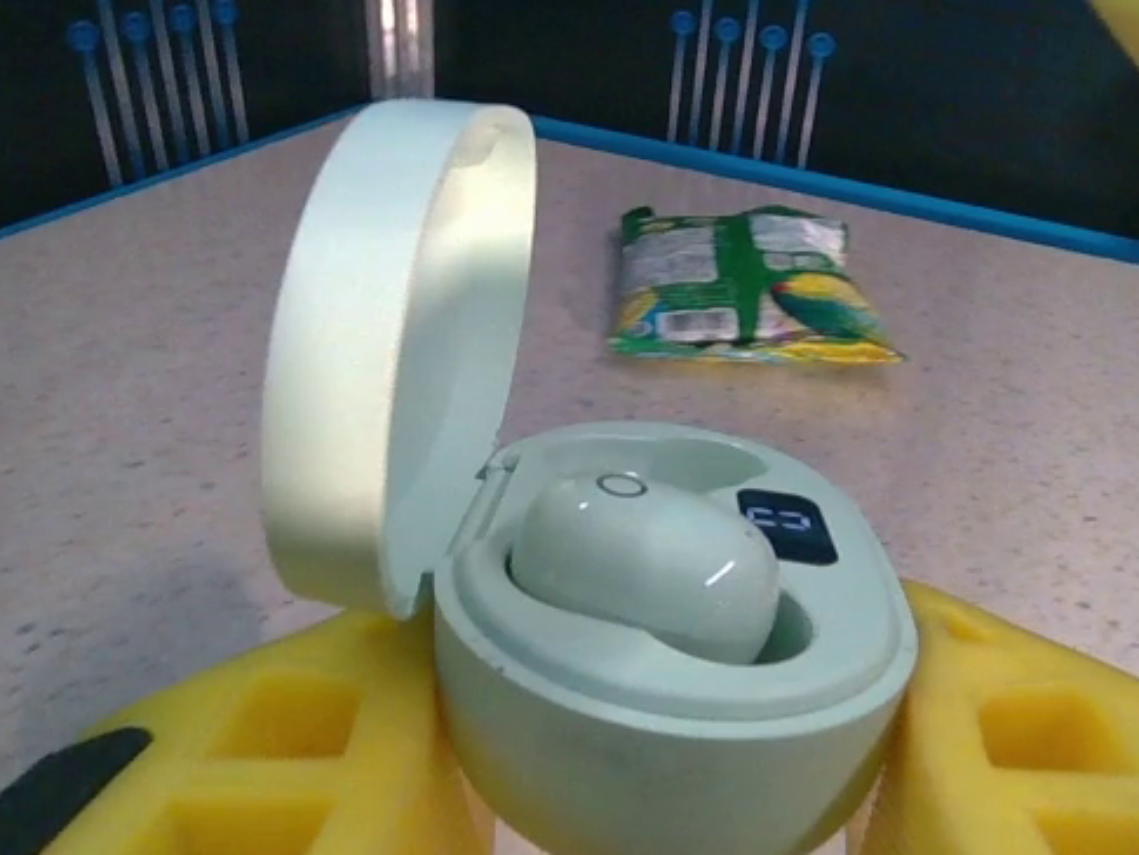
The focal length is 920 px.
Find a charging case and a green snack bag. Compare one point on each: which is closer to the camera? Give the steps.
Charging case: pixel (661, 684), depth ≈ 5.9 cm
Green snack bag: pixel (743, 290), depth ≈ 43.9 cm
Compare the depths: 5.9 < 43.9
Closer: charging case
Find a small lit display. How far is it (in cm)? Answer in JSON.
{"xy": [785, 520], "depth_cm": 8.6}
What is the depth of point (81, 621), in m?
0.270
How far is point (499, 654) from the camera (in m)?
0.062
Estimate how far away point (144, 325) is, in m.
0.421
